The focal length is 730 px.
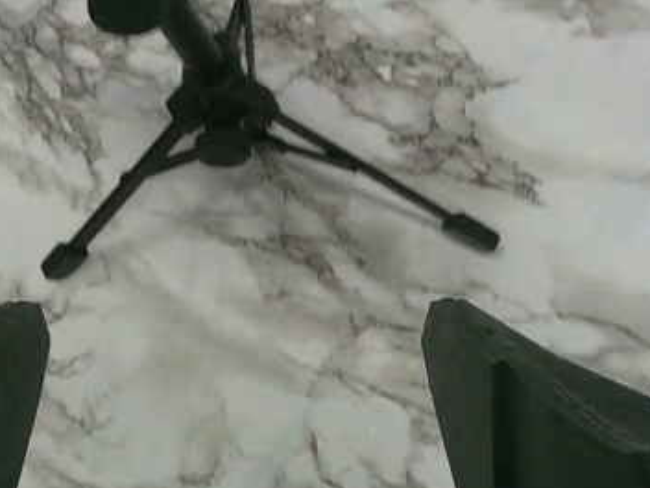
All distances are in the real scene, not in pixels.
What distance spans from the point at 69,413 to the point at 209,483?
7.2 cm

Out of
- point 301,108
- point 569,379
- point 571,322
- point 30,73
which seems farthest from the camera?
point 30,73

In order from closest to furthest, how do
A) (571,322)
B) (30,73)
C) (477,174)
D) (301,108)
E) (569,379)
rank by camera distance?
(569,379)
(571,322)
(477,174)
(301,108)
(30,73)

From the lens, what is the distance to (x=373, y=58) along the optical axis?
339 millimetres

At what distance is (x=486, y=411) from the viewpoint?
114 millimetres

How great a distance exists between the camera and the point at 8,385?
0.123 meters

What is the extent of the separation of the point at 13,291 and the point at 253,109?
156mm

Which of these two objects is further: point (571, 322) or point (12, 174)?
point (12, 174)

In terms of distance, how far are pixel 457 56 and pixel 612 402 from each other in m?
0.262

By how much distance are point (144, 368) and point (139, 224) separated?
0.222 feet

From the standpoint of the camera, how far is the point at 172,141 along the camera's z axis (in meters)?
0.288

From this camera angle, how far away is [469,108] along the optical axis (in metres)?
0.323

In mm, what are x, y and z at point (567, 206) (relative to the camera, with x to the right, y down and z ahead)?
(98, -16, 304)

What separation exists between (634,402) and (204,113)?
0.694 ft

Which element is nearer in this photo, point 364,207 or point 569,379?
point 569,379

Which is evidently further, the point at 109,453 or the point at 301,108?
the point at 301,108

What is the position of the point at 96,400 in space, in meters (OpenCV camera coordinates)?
(-0.101, 0.069, 0.314)

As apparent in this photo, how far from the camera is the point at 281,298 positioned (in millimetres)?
313

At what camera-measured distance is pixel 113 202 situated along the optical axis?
305 millimetres

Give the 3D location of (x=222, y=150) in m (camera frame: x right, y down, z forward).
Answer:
(-0.040, -0.036, 0.276)

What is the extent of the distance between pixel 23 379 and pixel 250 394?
0.179 meters

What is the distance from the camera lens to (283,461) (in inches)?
11.56

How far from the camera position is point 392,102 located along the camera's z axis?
1.085 feet
